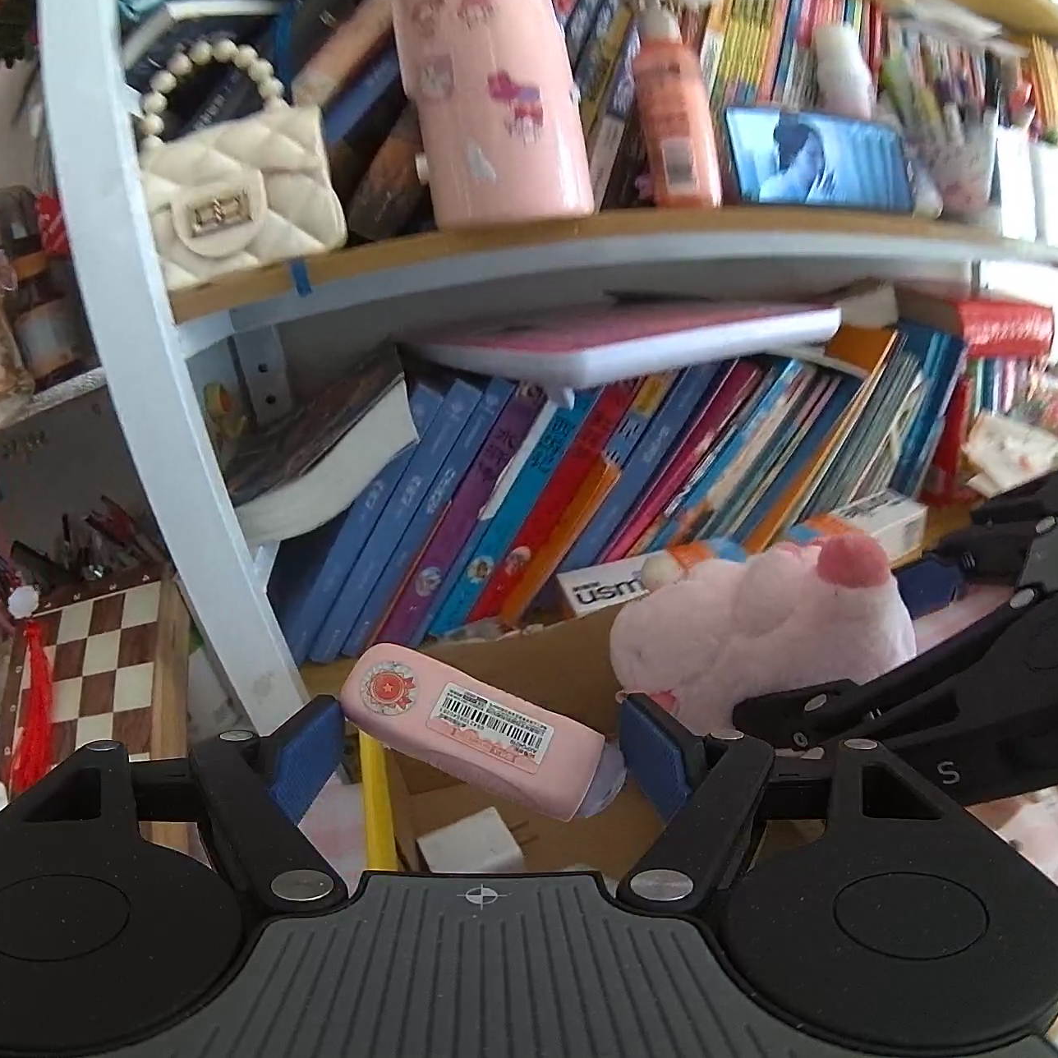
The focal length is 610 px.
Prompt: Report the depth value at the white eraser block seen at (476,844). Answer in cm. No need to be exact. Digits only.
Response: 32

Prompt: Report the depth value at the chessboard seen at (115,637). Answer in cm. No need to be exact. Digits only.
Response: 36

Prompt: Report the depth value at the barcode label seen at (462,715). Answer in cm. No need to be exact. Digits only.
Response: 14

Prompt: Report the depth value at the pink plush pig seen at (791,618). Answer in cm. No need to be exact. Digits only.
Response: 16

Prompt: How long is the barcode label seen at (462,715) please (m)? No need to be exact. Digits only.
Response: 0.03

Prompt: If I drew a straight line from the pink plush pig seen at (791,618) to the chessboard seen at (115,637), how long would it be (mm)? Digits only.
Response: 389

